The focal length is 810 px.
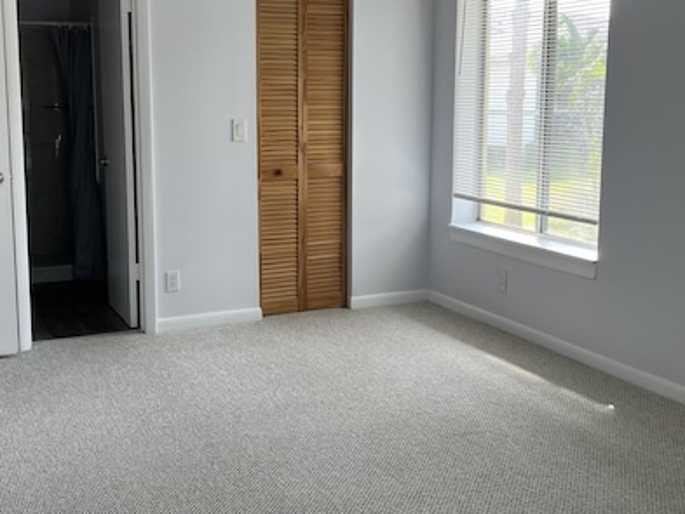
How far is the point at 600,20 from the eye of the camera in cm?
395

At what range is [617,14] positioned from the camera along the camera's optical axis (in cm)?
379

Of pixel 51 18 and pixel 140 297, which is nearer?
pixel 140 297

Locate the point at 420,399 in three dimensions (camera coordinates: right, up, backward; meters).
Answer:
(0.35, -0.64, -3.70)

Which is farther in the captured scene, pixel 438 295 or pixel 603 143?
pixel 438 295

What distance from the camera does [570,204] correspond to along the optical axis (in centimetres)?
425

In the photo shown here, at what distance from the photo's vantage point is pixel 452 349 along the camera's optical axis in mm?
4414

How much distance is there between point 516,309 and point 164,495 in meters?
2.50

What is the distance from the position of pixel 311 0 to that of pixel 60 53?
197 centimetres

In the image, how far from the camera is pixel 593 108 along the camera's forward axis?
13.2 ft

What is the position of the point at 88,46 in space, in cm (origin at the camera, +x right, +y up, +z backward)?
(-180, 149, -550)

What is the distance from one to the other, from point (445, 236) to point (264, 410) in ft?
6.87

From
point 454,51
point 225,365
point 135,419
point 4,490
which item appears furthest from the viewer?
point 454,51

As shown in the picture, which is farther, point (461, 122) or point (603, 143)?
point (461, 122)

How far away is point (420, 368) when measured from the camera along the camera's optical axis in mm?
4107

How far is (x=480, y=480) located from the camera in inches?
117

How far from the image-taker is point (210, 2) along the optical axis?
442cm

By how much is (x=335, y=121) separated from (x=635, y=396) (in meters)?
2.34

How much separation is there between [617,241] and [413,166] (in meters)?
1.63

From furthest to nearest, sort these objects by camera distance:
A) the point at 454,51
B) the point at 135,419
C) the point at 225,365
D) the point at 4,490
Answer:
the point at 454,51 > the point at 225,365 > the point at 135,419 > the point at 4,490

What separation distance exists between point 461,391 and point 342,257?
63.3 inches

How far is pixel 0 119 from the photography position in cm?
392

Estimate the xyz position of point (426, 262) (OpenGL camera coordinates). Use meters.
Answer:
(0.55, -0.03, -5.39)
